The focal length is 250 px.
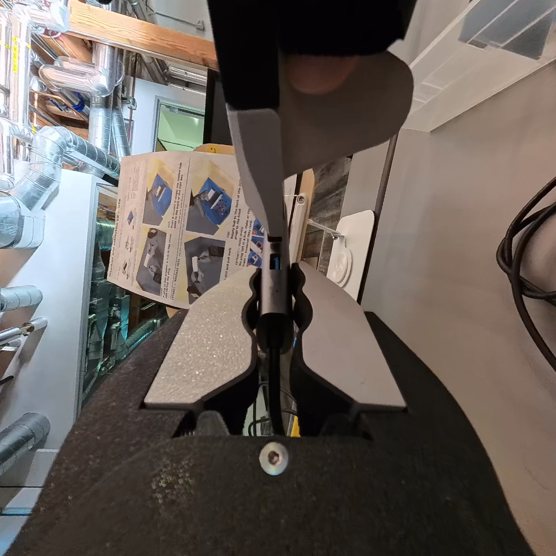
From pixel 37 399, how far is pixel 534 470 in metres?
3.737

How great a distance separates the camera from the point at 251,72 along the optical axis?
6.6 cm

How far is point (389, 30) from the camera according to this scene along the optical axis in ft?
0.207

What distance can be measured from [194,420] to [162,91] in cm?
468.0

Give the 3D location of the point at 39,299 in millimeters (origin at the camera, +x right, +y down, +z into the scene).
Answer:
(-2322, 218, 2405)

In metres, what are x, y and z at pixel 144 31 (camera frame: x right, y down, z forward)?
(-1.221, -2.234, 2.325)

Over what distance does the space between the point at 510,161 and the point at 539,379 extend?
18.4 cm

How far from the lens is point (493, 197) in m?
0.233

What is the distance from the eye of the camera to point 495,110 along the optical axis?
0.248 metres

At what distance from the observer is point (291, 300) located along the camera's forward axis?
10.9cm

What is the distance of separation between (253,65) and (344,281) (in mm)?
453

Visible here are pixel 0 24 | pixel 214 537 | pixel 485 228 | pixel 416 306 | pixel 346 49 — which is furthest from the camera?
pixel 0 24

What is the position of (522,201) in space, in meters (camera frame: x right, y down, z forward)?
(0.203, -0.062, 0.208)

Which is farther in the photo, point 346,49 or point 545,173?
point 545,173

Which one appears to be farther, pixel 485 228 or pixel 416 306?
pixel 416 306

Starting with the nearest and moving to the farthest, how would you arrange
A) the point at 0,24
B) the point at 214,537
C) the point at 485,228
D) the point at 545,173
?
the point at 214,537
the point at 545,173
the point at 485,228
the point at 0,24

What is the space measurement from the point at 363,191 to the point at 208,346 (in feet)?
1.631

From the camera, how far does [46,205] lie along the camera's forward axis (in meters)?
2.362

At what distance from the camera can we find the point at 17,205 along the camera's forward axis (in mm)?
2081

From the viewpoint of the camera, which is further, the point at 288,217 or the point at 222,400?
the point at 288,217

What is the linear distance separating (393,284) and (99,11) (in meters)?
3.488

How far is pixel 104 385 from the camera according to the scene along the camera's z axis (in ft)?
0.214

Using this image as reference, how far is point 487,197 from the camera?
0.784 ft
